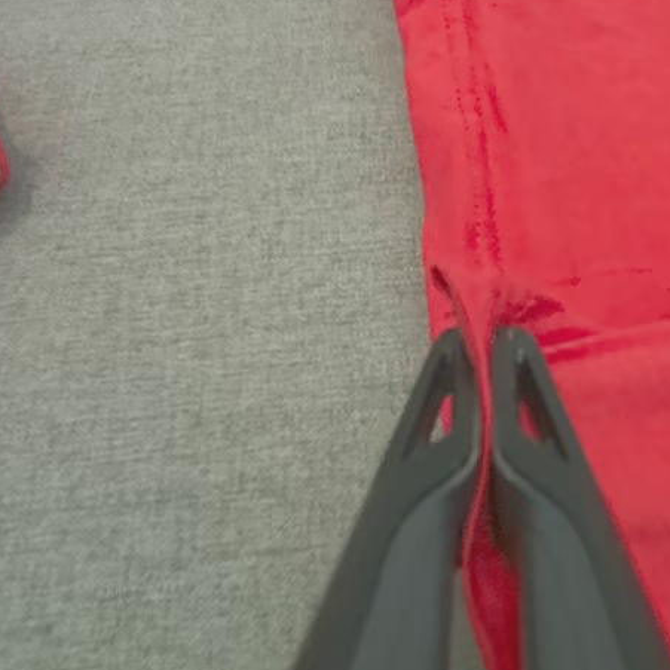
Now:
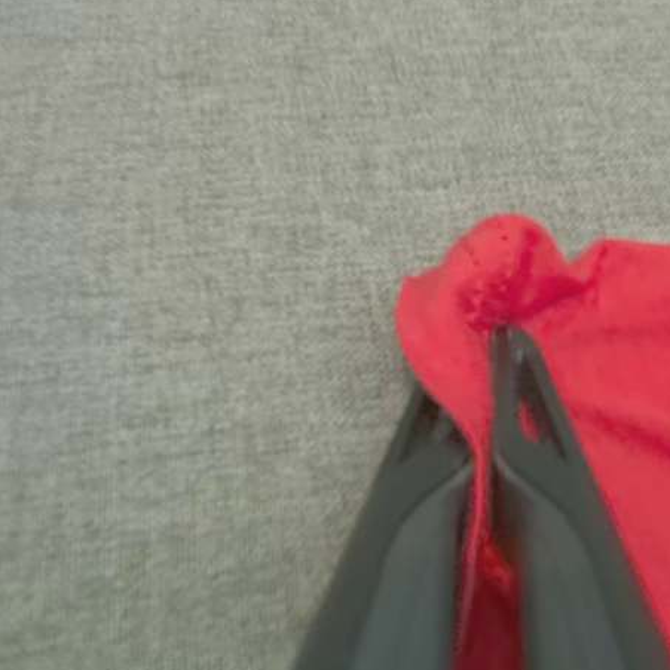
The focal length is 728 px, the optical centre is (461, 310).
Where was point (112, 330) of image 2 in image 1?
[287, 2]
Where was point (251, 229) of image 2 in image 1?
out of view
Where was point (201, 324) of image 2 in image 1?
[326, 0]
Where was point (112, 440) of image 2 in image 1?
[288, 29]
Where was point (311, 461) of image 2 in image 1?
[373, 35]
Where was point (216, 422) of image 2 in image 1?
[332, 25]
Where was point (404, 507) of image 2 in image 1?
on the gripper
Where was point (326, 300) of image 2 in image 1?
out of view
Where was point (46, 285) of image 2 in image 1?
out of view
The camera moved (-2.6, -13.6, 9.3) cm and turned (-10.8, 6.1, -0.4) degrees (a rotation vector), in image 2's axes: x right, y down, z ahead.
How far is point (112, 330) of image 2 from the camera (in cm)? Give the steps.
In image 1: (287, 2)
Lens distortion: small
Corrected for the turn = (287, 2) rotated by (10.8, -6.1, 0.4) degrees = (181, -193)
Disparity in y = -193 - 330 = -523 px
Pixels from centre = -193 - 310 = -503 px
Depth = (focal length * move down - pixels from centre * move ahead) / disparity = (728 * (-13.6) - (-503) * 9.3) / (-523) = (-9900.8 - (-4677.9)) / (-523) = -5222.9 / (-523) = 10.0 cm
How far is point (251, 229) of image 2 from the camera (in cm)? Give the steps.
In image 1: out of view, so can't triangulate
Depth by eye ~ 10.9 cm
